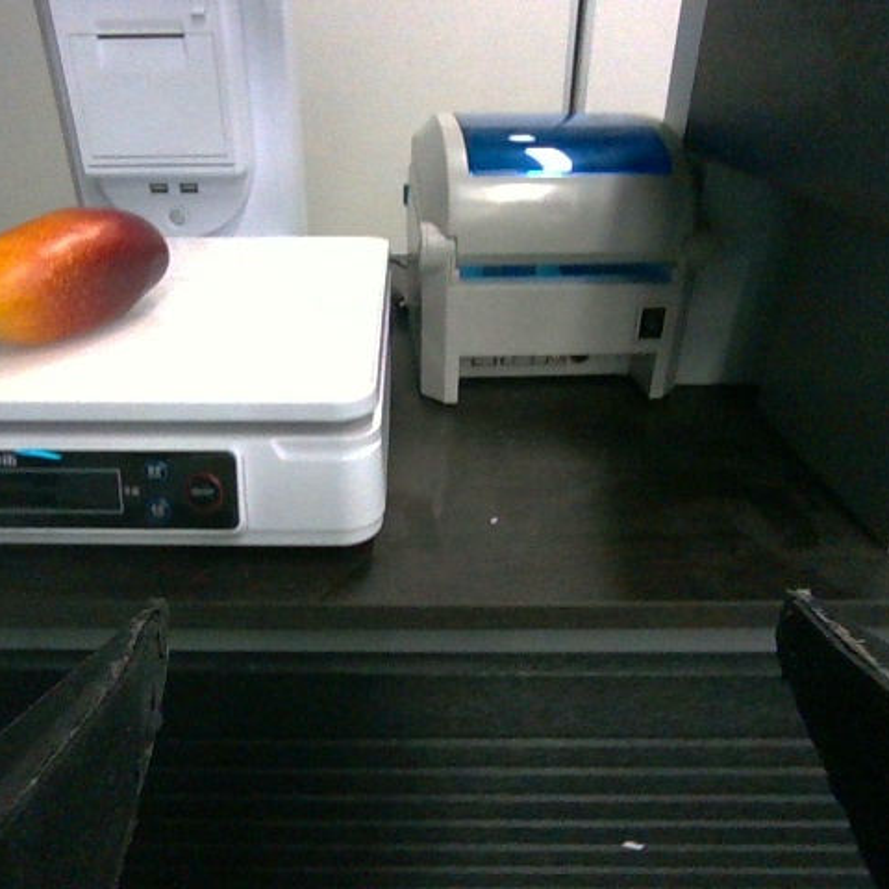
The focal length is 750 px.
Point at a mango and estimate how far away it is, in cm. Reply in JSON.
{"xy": [62, 273], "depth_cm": 34.7}
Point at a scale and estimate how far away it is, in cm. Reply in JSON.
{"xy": [50, 439], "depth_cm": 32.2}
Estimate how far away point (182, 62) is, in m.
0.534
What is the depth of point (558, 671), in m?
0.358
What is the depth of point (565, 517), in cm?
40.1
